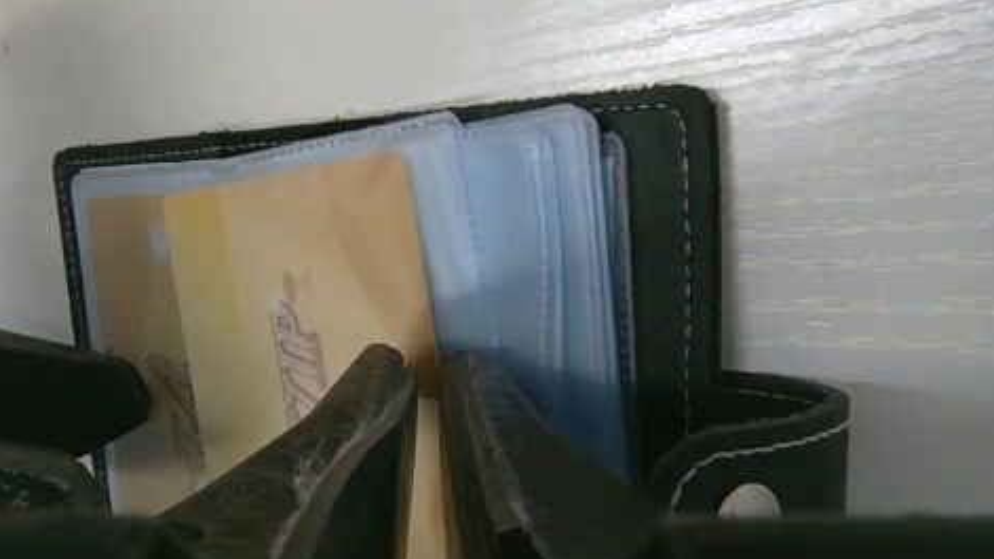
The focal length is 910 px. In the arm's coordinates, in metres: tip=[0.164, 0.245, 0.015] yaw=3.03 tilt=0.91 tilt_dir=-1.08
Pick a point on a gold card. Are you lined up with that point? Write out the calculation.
Gold card: pixel (298, 275)
Where the gripper would land, going straight down: (443, 368)
Gap right in the image ≈ -0.033 m
Gap up in the image ≈ 0.012 m
Image right, in the arm's axes = (cos(yaw), sin(yaw)) = (cos(3.03), sin(3.03)) = (-0.994, 0.111)
Image up, in the arm's axes = (-sin(yaw), cos(yaw)) = (-0.111, -0.994)
Move = gap right × image right + gap up × image up = -0.033 × (-0.994, 0.111) + 0.012 × (-0.111, -0.994) = (0.031, -0.016) m
Goal = tip + move = (0.164, 0.245) + (0.031, -0.016) = (0.195, 0.229) m
Distance to move = √(0.031² + (-0.016)²) = 0.035 m
Lined up (within 0.02 m)? 0.035 ≥ 0.02, so no
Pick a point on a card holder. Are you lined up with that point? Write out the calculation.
Card holder: pixel (746, 439)
Where the gripper would land, going straight down: (443, 368)
Gap right in the image ≈ 0.057 m
Gap up in the image ≈ 0.006 m (measured parallel to the ground, though from here the point appears below the landing spot)
Image right, in the arm's axes = (cos(yaw), sin(yaw)) = (cos(3.03), sin(3.03)) = (-0.994, 0.111)
Image up, in the arm's axes = (-sin(yaw), cos(yaw)) = (-0.111, -0.994)
Move = gap right × image right + gap up × image up = 0.057 × (-0.994, 0.111) + 0.006 × (-0.111, -0.994) = (-0.057, 0.000) m
Goal = tip + move = (0.164, 0.245) + (-0.057, 0.000) = (0.107, 0.245) m
Distance to move = √((-0.057)² + 0.000²) = 0.057 m
Lined up (within 0.02 m)? 0.057 ≥ 0.02, so no
